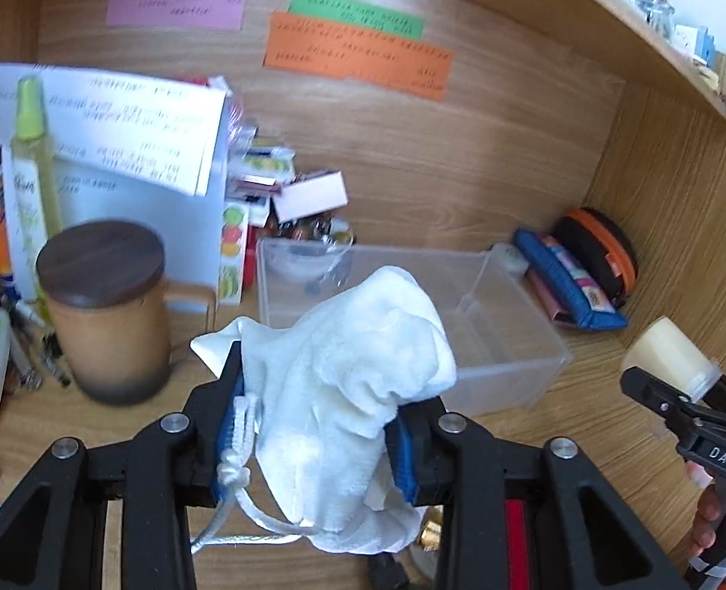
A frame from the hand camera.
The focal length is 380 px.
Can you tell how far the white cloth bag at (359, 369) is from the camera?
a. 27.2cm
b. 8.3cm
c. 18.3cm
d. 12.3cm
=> b
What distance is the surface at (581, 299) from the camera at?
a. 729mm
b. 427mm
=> b
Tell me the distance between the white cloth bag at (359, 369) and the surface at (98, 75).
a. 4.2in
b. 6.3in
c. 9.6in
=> c
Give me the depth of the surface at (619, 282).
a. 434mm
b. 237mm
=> a
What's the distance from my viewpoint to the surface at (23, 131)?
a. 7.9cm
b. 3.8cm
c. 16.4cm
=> c
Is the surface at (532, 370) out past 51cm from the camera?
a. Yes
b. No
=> b
